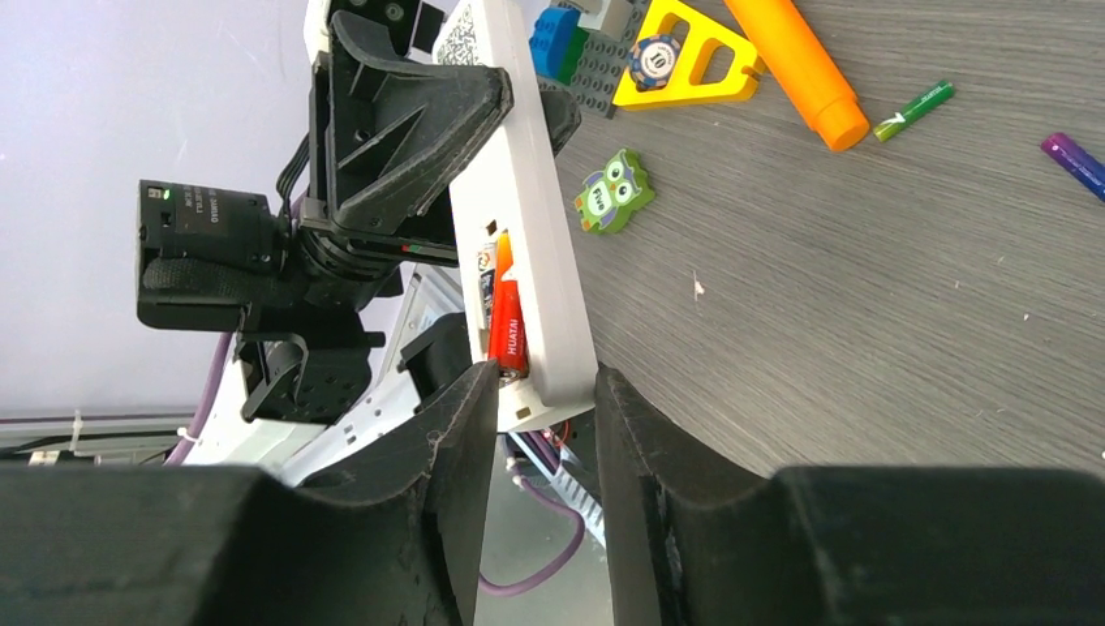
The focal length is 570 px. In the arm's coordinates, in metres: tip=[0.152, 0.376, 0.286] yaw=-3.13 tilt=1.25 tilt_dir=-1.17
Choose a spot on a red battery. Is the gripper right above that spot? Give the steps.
Red battery: pixel (506, 327)
Where the gripper would land: (544, 378)
Gap right in the image ~ -0.010 m
Gap up in the image ~ 0.014 m
Image right, in the arm's axes = (cos(yaw), sin(yaw)) = (cos(-3.13), sin(-3.13)) = (-1.000, -0.012)
Image up, in the arm's axes = (-sin(yaw), cos(yaw)) = (0.012, -1.000)
Move = gap right * image right + gap up * image up = -0.010 * (-1.000, -0.012) + 0.014 * (0.012, -1.000) = (0.010, -0.014) m
Target = tip + move = (0.152, 0.376) + (0.010, -0.014) = (0.162, 0.362) m
Length of the move = sqrt(0.010**2 + (-0.014)**2) = 0.017 m
Lined up (within 0.02 m)? 0.017 < 0.02, so yes
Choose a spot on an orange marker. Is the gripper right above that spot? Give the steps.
Orange marker: pixel (796, 67)
Where the gripper would land: (544, 378)
Gap right in the image ~ -0.024 m, after correcting for the viewing angle (in raw pixels, the point is right of the landing spot)
Gap up in the image ~ 0.209 m
Image right, in the arm's axes = (cos(yaw), sin(yaw)) = (cos(-3.13), sin(-3.13)) = (-1.000, -0.012)
Image up, in the arm's axes = (-sin(yaw), cos(yaw)) = (0.012, -1.000)
Move = gap right * image right + gap up * image up = -0.024 * (-1.000, -0.012) + 0.209 * (0.012, -1.000) = (0.027, -0.209) m
Target = tip + move = (0.152, 0.376) + (0.027, -0.209) = (0.179, 0.167) m
Length of the move = sqrt(0.027**2 + (-0.209)**2) = 0.211 m
Lined up (within 0.02 m)? 0.211 >= 0.02, so no
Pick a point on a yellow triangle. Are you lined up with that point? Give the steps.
Yellow triangle: pixel (691, 54)
Where the gripper would land: (544, 378)
Gap right in the image ~ -0.107 m, after correcting for the viewing angle (in raw pixels, the point is right of the landing spot)
Gap up in the image ~ 0.267 m
Image right, in the arm's axes = (cos(yaw), sin(yaw)) = (cos(-3.13), sin(-3.13)) = (-1.000, -0.012)
Image up, in the arm's axes = (-sin(yaw), cos(yaw)) = (0.012, -1.000)
Move = gap right * image right + gap up * image up = -0.107 * (-1.000, -0.012) + 0.267 * (0.012, -1.000) = (0.110, -0.266) m
Target = tip + move = (0.152, 0.376) + (0.110, -0.266) = (0.262, 0.110) m
Length of the move = sqrt(0.110**2 + (-0.266)**2) = 0.288 m
Lined up (within 0.02 m)? 0.288 >= 0.02, so no
